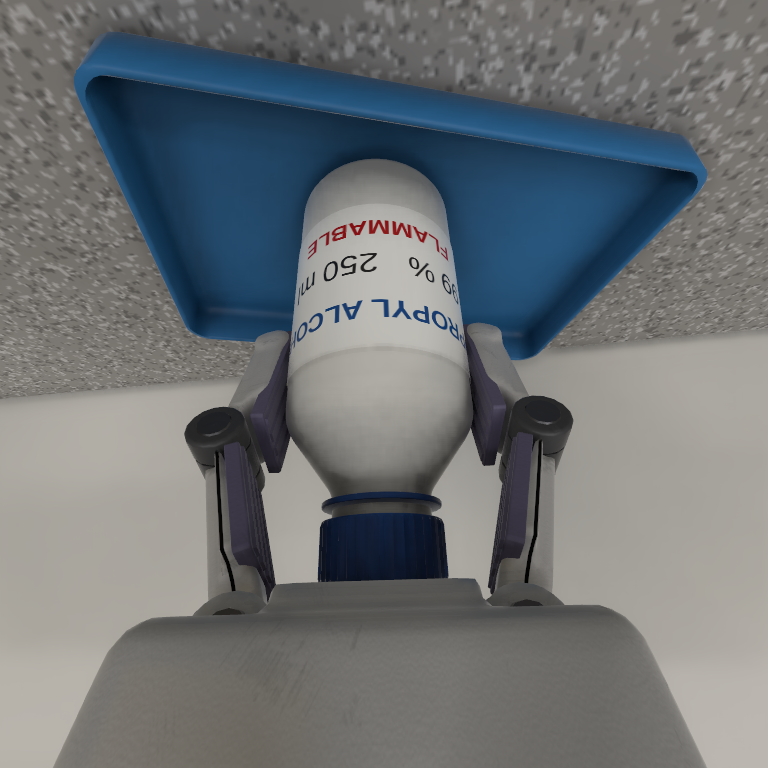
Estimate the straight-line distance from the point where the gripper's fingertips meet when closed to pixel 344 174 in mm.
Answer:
70

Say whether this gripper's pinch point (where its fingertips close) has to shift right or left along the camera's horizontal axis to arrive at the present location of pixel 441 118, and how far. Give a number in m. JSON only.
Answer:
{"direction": "right", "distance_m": 0.019}

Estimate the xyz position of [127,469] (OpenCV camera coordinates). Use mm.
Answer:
(-183, 61, 282)

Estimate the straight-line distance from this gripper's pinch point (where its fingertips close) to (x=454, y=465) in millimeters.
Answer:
135

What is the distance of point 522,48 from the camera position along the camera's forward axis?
0.392 feet

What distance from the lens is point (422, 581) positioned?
6.0 centimetres

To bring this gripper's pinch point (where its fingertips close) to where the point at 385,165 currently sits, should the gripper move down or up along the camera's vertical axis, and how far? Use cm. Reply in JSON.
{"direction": "up", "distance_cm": 7.2}

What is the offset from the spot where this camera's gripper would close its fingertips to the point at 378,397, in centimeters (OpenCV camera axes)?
(0.0, 0.6, -3.8)

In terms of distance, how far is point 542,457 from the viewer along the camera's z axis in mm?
97

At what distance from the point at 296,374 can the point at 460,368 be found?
0.047 metres

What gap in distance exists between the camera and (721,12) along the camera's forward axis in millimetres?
113

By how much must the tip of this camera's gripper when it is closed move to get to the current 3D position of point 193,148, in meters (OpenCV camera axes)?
(-0.066, -0.081, 0.005)

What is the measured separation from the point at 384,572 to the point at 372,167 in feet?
0.413

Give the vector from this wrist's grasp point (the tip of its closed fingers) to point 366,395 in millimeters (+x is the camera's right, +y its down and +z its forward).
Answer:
(-3, 6, -38)

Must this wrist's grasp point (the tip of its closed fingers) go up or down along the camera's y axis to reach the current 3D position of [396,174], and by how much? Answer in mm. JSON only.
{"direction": "up", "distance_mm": 69}

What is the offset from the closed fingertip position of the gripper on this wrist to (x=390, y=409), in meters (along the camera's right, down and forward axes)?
(0.003, 0.009, -0.038)

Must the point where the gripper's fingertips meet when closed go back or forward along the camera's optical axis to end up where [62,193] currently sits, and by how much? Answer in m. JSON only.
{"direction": "forward", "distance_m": 0.023}

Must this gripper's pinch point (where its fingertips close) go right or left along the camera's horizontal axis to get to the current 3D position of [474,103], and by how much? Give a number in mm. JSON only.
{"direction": "right", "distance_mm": 30}

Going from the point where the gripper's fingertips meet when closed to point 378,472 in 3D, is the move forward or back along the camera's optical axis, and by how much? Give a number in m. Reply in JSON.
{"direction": "back", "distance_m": 0.035}

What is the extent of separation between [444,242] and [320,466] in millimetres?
85
